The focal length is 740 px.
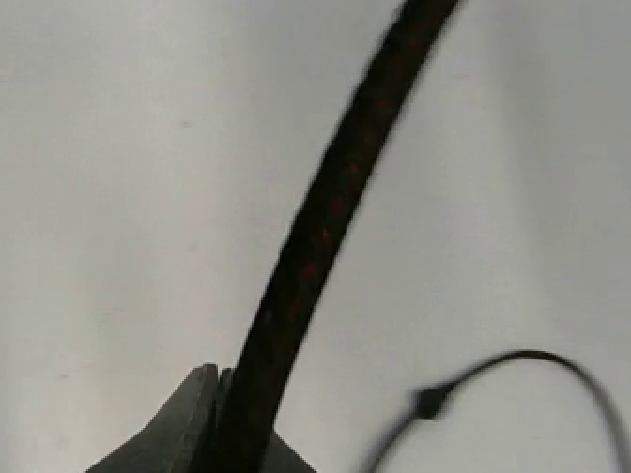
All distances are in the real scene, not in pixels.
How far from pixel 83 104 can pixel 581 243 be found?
32.8 centimetres

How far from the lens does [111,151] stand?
374mm

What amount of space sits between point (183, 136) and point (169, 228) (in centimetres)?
5.2

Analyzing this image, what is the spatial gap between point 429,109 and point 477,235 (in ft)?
0.275

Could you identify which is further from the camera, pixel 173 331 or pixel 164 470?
pixel 173 331

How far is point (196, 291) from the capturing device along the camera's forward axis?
374mm

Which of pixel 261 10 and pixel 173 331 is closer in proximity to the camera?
pixel 173 331

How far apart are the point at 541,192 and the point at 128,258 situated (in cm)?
27.8

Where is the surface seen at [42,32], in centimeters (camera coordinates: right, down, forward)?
(-14.0, -10.4, 37.4)

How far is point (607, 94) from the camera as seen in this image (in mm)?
550

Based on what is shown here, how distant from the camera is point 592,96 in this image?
0.543 metres

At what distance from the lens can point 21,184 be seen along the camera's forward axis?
1.144ft

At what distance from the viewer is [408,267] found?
0.436 meters

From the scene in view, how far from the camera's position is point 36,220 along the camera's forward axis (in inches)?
13.68

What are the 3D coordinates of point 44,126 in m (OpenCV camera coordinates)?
(-0.135, -0.055, 0.362)

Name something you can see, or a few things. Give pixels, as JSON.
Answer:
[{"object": "cord", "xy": [340, 183]}]

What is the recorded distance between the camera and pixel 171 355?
35.9cm

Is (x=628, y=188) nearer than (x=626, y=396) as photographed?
No
